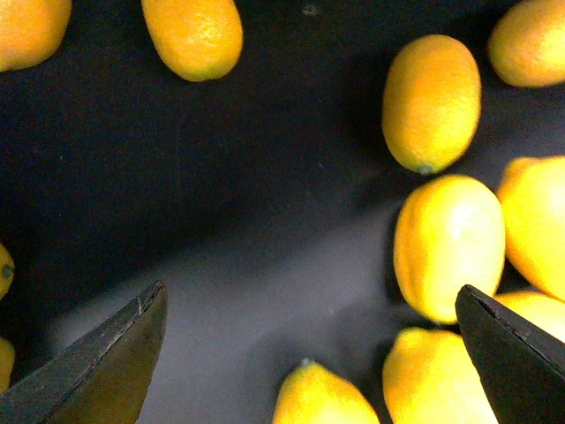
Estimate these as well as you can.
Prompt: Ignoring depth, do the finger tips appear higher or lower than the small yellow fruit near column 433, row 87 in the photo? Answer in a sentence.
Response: The finger tips are lower in the photo.

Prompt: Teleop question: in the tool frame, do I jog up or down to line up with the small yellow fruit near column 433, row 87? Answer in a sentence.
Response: To aim directly at the small yellow fruit near column 433, row 87, the end effector must shift, in its own frame, up.

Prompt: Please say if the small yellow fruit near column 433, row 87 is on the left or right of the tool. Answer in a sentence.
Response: The lateral correction needed for the small yellow fruit near column 433, row 87 is to the right.

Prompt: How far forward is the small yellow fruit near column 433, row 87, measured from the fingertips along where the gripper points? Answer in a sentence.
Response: The approach-axis offset between the TCP and the small yellow fruit near column 433, row 87 is 124 mm.

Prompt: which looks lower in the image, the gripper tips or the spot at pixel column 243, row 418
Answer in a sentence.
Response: In the image, the spot at pixel column 243, row 418 appears lower than the gripper tips.

